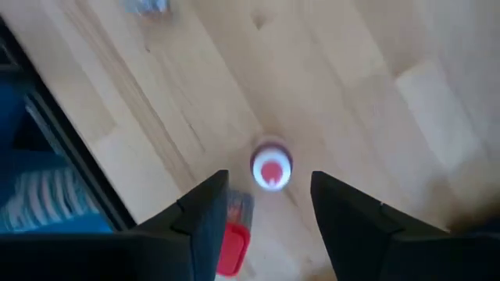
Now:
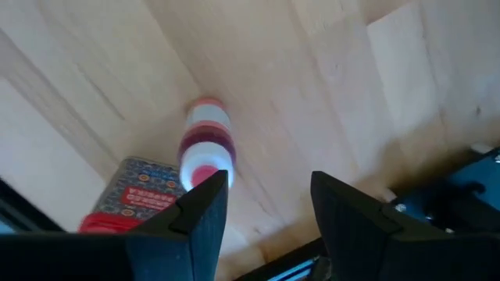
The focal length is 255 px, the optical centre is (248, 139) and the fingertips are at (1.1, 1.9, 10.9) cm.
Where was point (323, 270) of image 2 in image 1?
out of view
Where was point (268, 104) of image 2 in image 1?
[318, 141]
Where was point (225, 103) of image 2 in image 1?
[284, 139]
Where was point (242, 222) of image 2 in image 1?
[297, 252]
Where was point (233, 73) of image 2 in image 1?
[290, 116]
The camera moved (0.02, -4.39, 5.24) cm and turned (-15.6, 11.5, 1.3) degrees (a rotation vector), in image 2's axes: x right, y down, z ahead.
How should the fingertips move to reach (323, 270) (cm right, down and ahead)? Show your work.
Match in image 1: out of view, so can't triangulate
Depth by eye: about 25.3 cm
Right of the camera: about 7.5 cm
Down from the camera: about 13.2 cm
From the fingertips = (right, down, depth) - fingertips = (7.5, 13.2, 25.3) - (1.1, 1.9, 10.9) = (6.4, 11.3, 14.4) cm
Would closing now pinch that exact spot? no
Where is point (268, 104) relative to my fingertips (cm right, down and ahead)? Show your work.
Match in image 1: (318, 141)
Lens distortion: small
With the camera's turn undone = (318, 141) rotated by (15.6, -11.5, -1.3) degrees = (266, 70)
Shift in y = 70 - 104 = -34 px
Pixels from centre = 70 - 139 = -69 px
Depth = (focal length * move down - pixels from centre * move ahead) / shift = (255 * (-4.39) - (-69) * 5.24) / (-34) = (-1119.45 - (-361.56)) / (-34) = -757.89 / (-34) = 22.3 cm
Right of the camera = (x - centre x) * depth / focal length = (268 - 248) * 22.3 / 255 = 1.7 cm
Down from the camera = (y - centre y) * depth / focal length = (104 - 139) * 22.3 / 255 = -3.1 cm
From the fingertips = (right, down, depth) - fingertips = (1.7, -3.1, 22.3) - (1.1, 1.9, 10.9) = (0.6, -5.0, 11.4) cm
Would closing now pinch that exact spot? no
